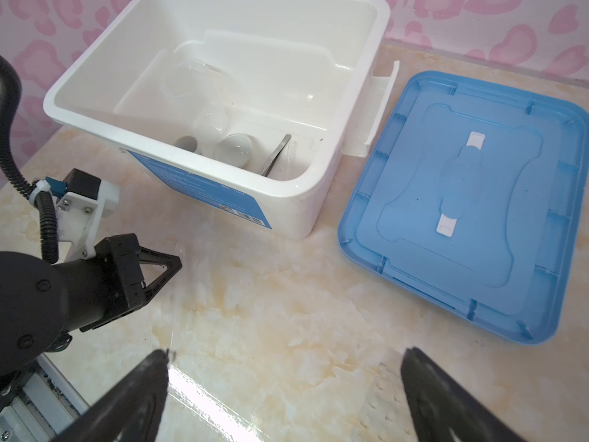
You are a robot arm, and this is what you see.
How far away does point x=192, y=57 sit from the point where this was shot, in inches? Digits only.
15.4
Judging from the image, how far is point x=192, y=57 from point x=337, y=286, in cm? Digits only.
39.7
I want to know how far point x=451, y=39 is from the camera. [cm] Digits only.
46.0
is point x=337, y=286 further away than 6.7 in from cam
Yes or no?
yes
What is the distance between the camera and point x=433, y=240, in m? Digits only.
0.324
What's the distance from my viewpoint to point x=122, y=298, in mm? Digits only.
215
